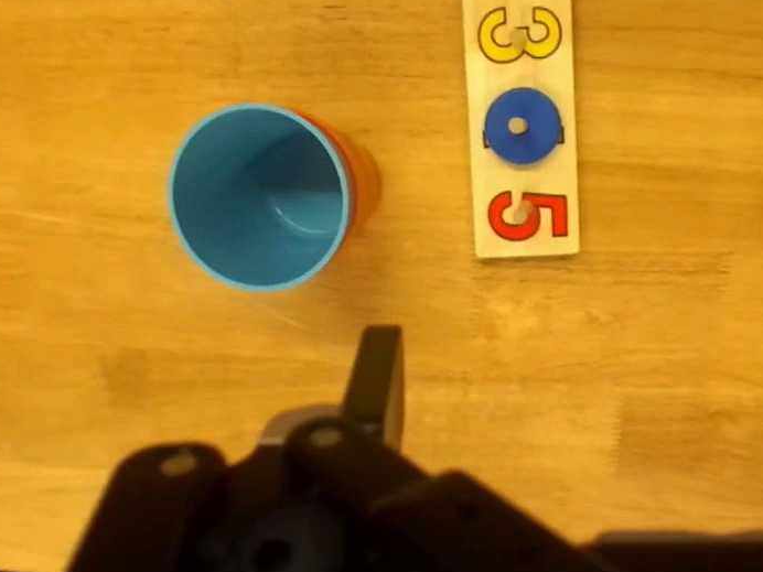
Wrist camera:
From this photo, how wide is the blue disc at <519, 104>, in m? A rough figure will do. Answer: About 0.04 metres.
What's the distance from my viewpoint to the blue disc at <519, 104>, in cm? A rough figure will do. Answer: About 40 centimetres.
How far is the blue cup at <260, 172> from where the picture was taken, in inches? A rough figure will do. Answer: About 16 inches.
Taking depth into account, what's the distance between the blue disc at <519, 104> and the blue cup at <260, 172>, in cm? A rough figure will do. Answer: About 14 centimetres.
